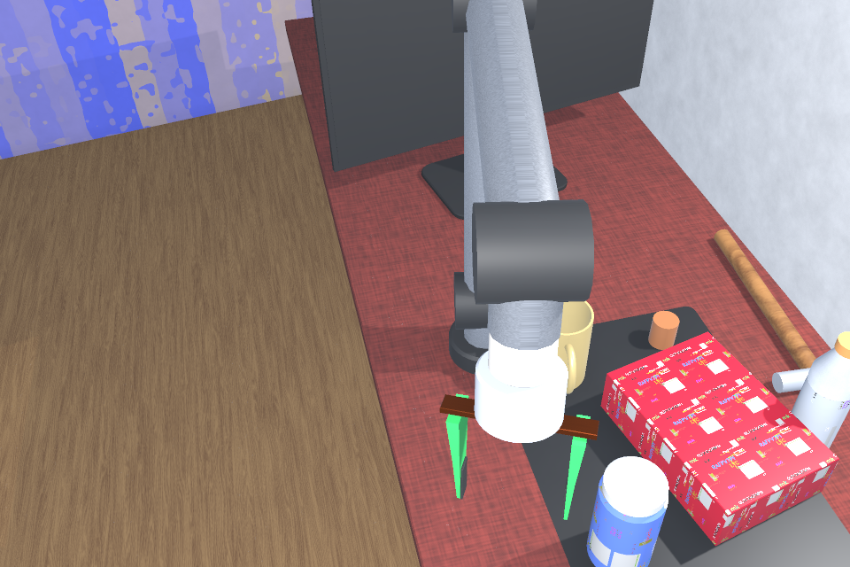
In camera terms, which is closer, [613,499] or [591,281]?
[591,281]

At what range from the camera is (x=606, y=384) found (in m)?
1.021

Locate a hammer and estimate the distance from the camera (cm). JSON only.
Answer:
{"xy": [771, 314], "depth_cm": 114.1}

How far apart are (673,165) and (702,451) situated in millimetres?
676

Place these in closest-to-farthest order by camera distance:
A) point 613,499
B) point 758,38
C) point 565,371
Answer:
point 565,371
point 613,499
point 758,38

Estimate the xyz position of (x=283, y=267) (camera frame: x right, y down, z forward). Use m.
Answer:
(-0.425, -0.047, 2.437)

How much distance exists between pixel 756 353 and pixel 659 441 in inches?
10.42

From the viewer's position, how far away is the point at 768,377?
1084 mm

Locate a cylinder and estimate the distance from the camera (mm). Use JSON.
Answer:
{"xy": [663, 330], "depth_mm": 1100}

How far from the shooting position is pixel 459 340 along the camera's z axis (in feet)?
3.615

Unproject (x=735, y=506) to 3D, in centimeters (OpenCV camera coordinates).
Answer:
(33.3, 23.9, 87.0)

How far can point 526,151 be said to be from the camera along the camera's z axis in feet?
2.078

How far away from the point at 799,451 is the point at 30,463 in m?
1.727

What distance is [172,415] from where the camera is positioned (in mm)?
2036

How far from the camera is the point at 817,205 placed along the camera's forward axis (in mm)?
1462

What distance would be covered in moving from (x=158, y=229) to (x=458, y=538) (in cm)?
194.5

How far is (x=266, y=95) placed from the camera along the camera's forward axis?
10.313 ft

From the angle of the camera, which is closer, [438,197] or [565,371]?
[565,371]

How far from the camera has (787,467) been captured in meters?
0.904
